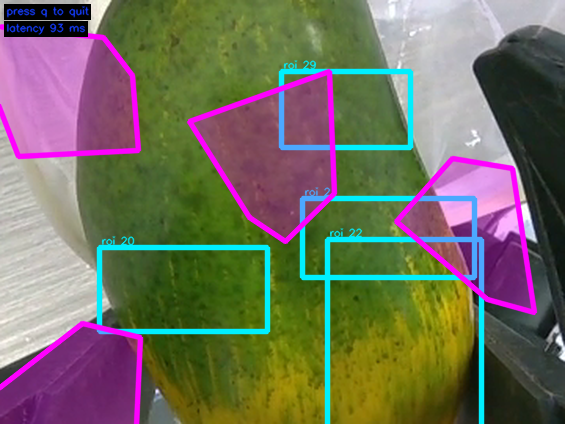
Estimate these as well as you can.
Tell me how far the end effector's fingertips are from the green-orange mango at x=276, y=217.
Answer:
5.9 cm
